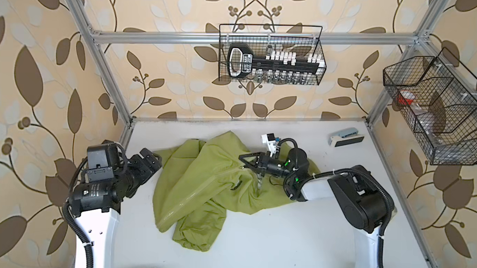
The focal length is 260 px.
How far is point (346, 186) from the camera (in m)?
0.58
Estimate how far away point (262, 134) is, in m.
0.89
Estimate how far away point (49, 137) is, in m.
0.77
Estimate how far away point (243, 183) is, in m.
0.91
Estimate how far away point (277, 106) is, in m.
1.21
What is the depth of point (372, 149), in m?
1.13
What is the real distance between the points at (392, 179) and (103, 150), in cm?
110.1
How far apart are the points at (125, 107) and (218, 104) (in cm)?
44.2
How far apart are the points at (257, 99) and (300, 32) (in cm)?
34.3
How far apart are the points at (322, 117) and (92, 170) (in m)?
1.06
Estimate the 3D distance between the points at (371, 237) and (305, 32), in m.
0.72
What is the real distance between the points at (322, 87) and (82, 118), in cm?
97.2
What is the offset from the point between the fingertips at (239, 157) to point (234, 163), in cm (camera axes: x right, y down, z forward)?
-1.7, 2.0, 1.7
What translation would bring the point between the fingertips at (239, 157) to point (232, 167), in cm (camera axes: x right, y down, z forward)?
-2.5, 3.4, 2.0
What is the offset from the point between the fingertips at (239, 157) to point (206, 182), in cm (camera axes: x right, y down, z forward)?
-11.9, 9.2, 4.2
